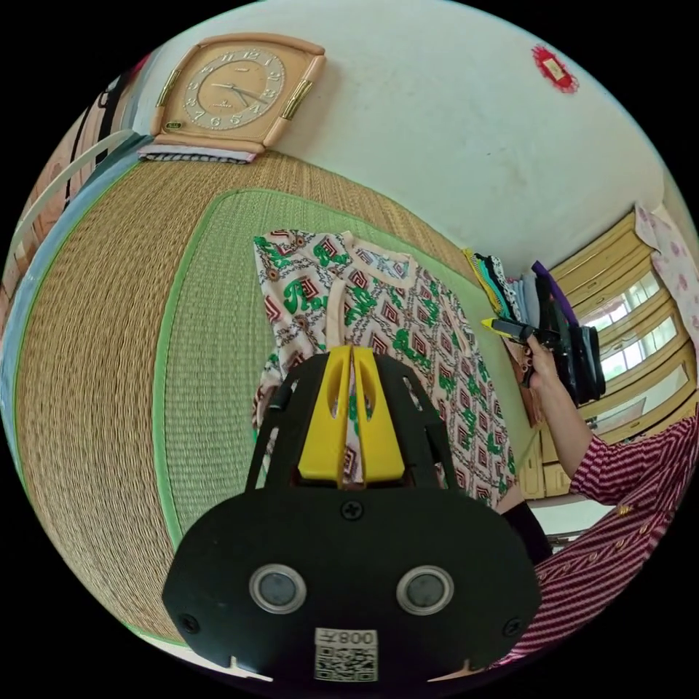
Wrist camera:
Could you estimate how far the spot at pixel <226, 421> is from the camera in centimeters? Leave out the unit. 20.2
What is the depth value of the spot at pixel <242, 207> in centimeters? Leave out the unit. 32.5
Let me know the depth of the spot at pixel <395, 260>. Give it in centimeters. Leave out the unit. 50.4
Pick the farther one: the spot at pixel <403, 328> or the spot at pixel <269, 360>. spot at pixel <403, 328>
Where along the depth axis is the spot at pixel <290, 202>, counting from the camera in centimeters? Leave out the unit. 40.4
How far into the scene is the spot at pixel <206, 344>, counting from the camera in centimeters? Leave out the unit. 21.8
